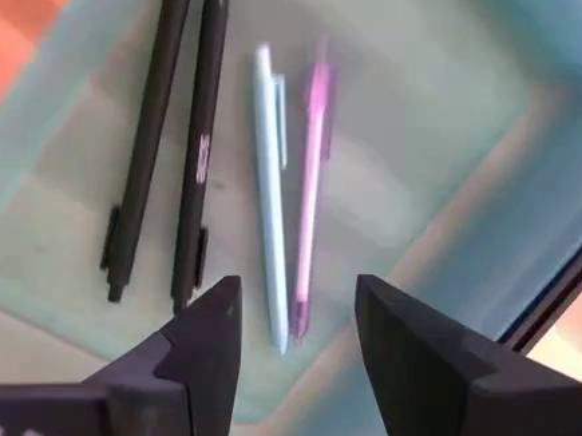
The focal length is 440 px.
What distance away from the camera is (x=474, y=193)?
23.3cm

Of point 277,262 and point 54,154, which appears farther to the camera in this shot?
point 277,262

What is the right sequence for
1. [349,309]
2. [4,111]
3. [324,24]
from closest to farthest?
1. [4,111]
2. [324,24]
3. [349,309]

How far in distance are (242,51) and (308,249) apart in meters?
0.09

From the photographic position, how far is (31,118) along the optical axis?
165mm

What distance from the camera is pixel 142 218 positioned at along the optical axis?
0.18m

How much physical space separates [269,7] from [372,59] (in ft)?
0.17

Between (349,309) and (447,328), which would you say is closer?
(447,328)

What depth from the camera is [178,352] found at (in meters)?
0.07

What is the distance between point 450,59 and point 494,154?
56 millimetres

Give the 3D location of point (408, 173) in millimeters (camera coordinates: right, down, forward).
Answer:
(58, -22, 219)

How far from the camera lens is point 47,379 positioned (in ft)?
0.65

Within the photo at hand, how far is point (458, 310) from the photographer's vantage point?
224 millimetres

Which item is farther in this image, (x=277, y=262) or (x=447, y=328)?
(x=277, y=262)

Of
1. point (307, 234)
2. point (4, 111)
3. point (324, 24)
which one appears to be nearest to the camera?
point (4, 111)

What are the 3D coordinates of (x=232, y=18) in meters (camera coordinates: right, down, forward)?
(-0.024, -0.081, 0.174)

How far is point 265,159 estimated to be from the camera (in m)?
0.19

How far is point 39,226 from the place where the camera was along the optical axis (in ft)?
0.58

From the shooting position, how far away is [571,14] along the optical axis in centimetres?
18.2

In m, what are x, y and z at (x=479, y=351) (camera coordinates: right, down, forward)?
(0.029, 0.020, 0.068)

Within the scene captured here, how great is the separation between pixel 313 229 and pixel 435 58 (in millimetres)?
97

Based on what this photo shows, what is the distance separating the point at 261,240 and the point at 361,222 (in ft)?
0.17

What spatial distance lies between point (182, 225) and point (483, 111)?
15.7 cm
